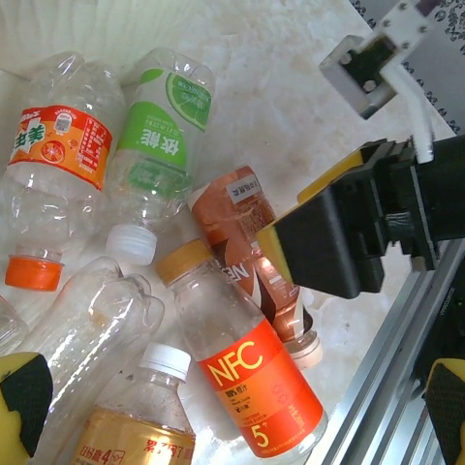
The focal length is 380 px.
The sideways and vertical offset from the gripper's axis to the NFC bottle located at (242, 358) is 0.3 centimetres right and 10.5 centimetres down.
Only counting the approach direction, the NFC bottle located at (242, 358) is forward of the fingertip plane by 11.4 centimetres.
